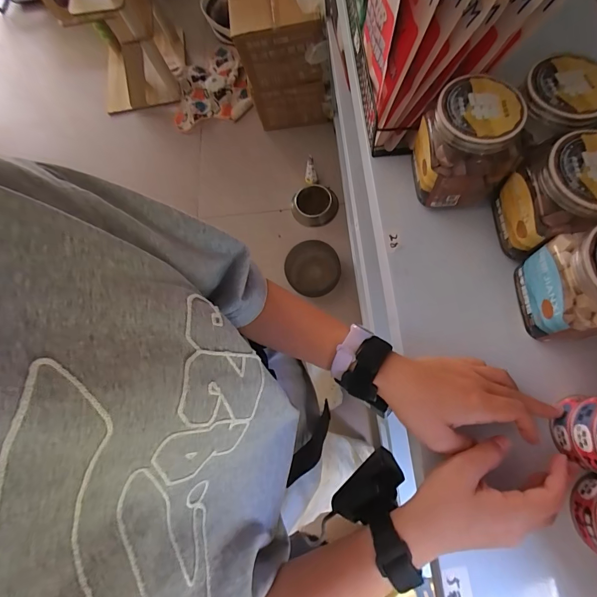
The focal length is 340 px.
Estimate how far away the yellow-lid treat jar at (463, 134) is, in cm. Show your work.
Opposite edges: (469, 75), (469, 206)
True span ≈ 14.1 cm
Span in pixels = 206 − 75 = 131 px
Distance from the camera = focal length × true span / span in pixels = 340 × 14.1 / 131 = 36.6 cm
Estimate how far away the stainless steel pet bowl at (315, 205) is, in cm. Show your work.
Opposite edges: (291, 205), (339, 205)
True span ≈ 19.6 cm
Span in pixels = 339 − 291 = 48 px
Distance from the camera = focal length × true span / span in pixels = 340 × 19.6 / 48 = 138.8 cm
